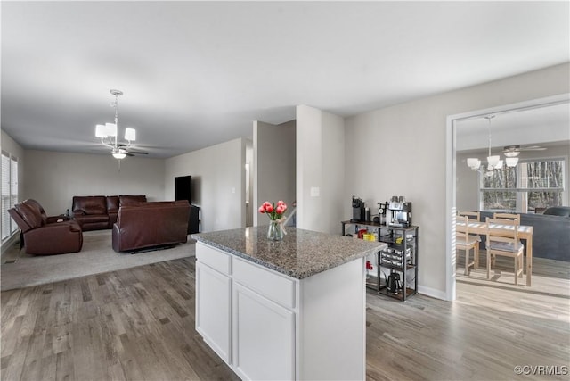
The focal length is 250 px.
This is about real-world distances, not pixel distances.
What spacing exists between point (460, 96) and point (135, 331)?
4104mm

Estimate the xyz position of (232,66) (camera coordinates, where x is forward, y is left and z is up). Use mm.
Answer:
(2301, 486, 1154)

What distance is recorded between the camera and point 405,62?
2213 millimetres

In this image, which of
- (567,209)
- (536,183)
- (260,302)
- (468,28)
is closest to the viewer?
(260,302)

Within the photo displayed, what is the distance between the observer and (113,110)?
3637mm

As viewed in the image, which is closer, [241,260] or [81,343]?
[241,260]

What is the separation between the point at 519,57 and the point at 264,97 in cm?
247

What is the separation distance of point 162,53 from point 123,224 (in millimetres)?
3581

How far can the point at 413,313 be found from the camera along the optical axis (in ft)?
8.39

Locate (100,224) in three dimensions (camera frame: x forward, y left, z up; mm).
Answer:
(7316, 5479, -1003)

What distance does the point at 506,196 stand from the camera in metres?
5.92

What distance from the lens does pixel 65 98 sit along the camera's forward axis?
3.14 metres

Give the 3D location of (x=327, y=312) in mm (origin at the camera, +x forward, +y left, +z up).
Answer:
(1369, -235, -677)

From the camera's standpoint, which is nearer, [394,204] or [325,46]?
[325,46]

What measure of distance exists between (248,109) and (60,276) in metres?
3.61

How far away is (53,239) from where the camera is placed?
4.58m

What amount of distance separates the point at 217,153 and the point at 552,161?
7.61 m

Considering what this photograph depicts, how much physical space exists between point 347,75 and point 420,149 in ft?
4.59

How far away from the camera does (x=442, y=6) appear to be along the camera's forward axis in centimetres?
154

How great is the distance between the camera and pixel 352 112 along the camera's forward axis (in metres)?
3.67

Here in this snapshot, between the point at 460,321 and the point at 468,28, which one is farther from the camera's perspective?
the point at 460,321

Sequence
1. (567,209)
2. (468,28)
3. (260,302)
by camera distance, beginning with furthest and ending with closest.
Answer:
(567,209) → (468,28) → (260,302)

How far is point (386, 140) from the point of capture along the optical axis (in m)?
3.42
